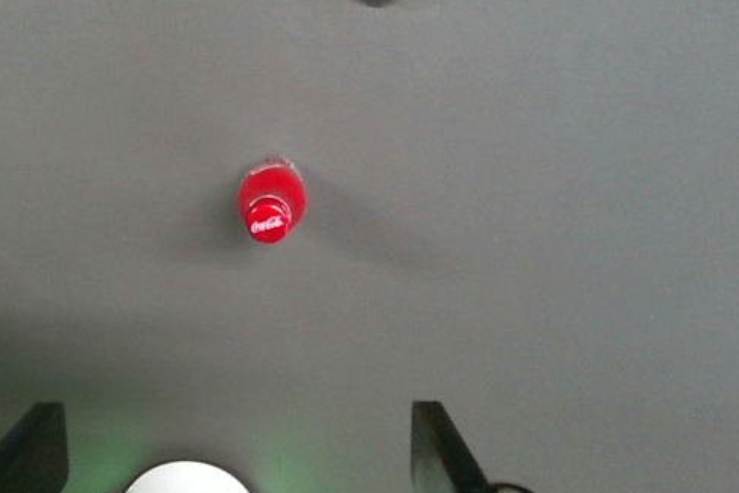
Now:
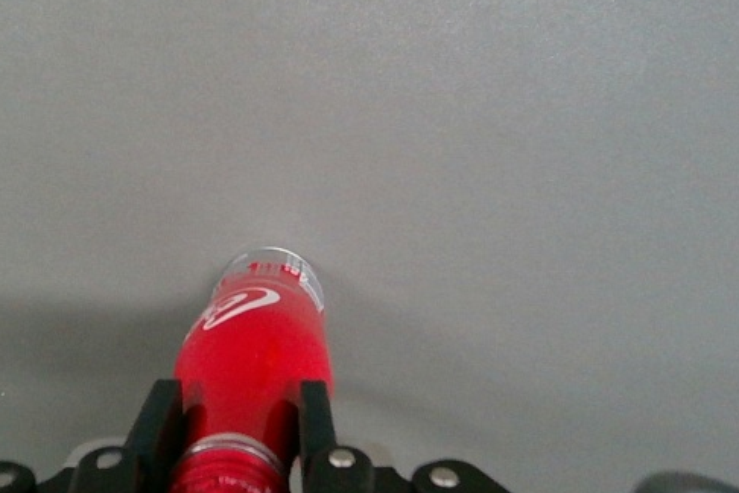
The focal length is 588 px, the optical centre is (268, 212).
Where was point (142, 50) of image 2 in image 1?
[201, 48]
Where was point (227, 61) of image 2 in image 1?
[247, 53]
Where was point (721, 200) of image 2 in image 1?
[509, 124]
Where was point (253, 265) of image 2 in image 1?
[266, 159]
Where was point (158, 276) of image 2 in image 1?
[211, 170]
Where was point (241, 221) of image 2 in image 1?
[255, 139]
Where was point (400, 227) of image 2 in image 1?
[340, 141]
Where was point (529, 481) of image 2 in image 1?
[413, 279]
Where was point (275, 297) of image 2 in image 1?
[278, 164]
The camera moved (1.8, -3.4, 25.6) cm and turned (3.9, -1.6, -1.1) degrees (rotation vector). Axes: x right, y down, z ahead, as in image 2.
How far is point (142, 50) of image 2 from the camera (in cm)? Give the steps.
Match in image 1: (201, 48)
Lens distortion: small
Corrected for the turn = (201, 48) rotated by (-3.9, 1.6, 1.1) degrees = (221, 90)
Disparity in x = 221 - 142 = 79 px
Pixels from centre = 221 - 268 = -47 px
Depth = (focal length * move right - pixels from centre * move ahead) / disparity = (588 * 1.8 - (-47) * 25.6) / 79 = (1058.4 - (-1203.2)) / 79 = 2261.6 / 79 = 28.6 cm
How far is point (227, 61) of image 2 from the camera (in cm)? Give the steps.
Match in image 1: (247, 53)
Lens distortion: small
Corrected for the turn = (247, 53) rotated by (-3.9, 1.6, 1.1) degrees = (266, 95)
Disparity in x = 266 - 227 = 39 px
Pixels from centre = 266 - 268 = -2 px
Depth = (focal length * move right - pixels from centre * move ahead) / disparity = (588 * 1.8 - (-2) * 25.6) / 39 = (1058.4 - (-51.2)) / 39 = 1109.6 / 39 = 28.5 cm
